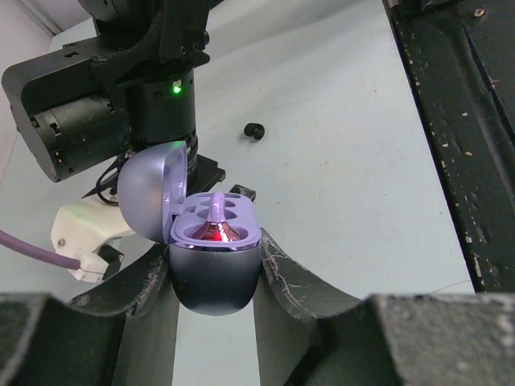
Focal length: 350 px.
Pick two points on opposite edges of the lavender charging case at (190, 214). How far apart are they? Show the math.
Real size ≈ 5.5 cm
Edges: (146, 149), (249, 300)
Size in pixels = √((249 − 146)² + (300 − 149)²) = 183 px
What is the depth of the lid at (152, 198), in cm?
10.5
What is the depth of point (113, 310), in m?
0.07
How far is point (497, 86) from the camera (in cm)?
33.4
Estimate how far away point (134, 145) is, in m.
0.25
